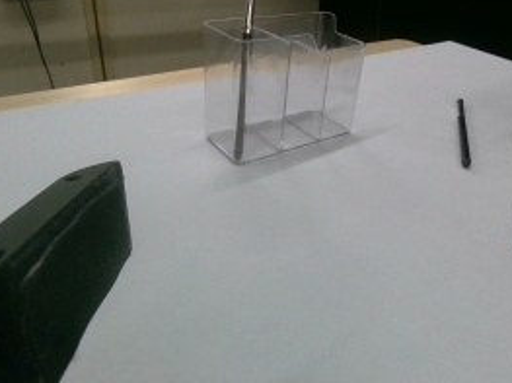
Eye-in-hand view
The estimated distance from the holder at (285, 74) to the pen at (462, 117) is 0.224 meters.
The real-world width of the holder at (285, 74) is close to 0.133 meters.
